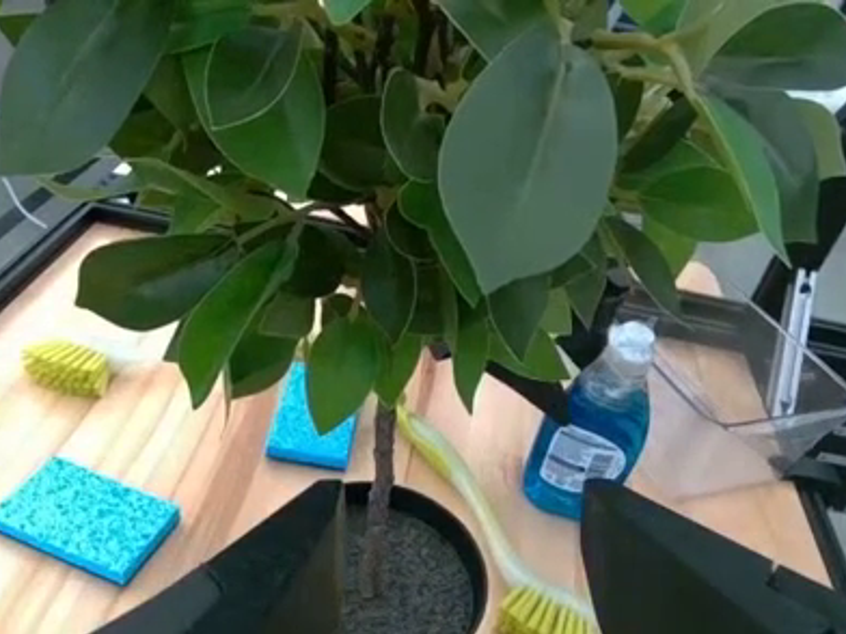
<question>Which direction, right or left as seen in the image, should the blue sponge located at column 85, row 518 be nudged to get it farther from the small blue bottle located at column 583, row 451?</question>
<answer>Left.</answer>
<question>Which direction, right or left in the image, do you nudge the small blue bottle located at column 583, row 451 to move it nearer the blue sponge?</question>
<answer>Left.</answer>
